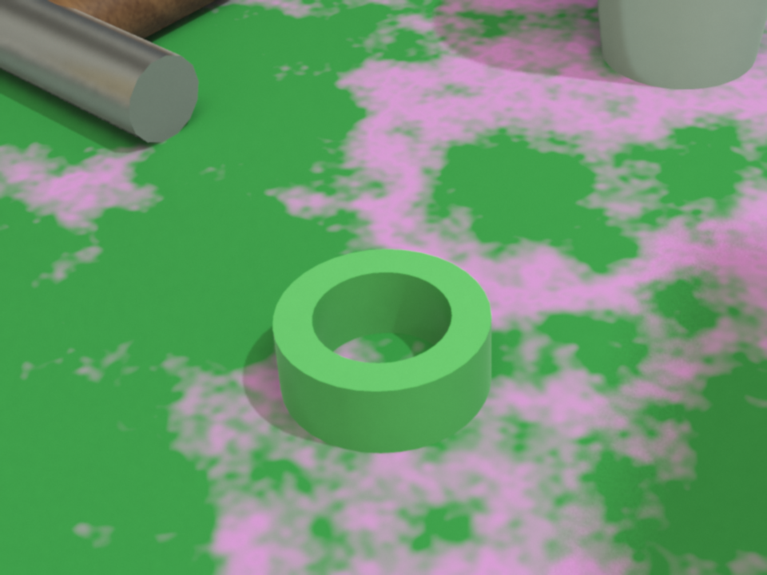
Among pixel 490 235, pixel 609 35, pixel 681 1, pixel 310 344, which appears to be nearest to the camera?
pixel 310 344

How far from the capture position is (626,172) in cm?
39.2

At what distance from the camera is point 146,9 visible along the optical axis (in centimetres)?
44.8

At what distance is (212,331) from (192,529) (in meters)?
0.064

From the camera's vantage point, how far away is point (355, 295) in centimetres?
33.5

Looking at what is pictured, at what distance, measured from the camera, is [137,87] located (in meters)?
0.399

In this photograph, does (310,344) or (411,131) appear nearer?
(310,344)

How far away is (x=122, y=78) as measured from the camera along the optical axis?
1.314ft

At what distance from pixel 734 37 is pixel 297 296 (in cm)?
16.9

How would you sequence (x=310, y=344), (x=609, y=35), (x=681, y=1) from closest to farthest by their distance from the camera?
(x=310, y=344) < (x=681, y=1) < (x=609, y=35)

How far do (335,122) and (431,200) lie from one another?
0.163 ft

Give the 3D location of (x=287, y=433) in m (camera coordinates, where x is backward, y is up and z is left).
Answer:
(-0.319, -0.033, 0.022)

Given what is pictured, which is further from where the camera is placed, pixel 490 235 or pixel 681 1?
pixel 681 1

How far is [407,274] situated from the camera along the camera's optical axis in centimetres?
33.1

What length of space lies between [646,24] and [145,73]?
0.147 m

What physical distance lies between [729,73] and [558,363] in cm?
13.9

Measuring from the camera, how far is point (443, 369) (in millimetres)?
305

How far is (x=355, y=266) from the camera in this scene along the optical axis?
334mm

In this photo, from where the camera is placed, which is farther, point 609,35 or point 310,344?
point 609,35

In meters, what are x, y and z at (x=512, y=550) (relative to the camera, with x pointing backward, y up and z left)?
(-0.289, -0.054, -0.027)

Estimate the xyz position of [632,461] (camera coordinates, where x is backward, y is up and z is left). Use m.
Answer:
(-0.307, -0.038, -0.054)

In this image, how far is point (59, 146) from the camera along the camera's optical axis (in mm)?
416

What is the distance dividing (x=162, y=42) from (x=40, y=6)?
46 millimetres
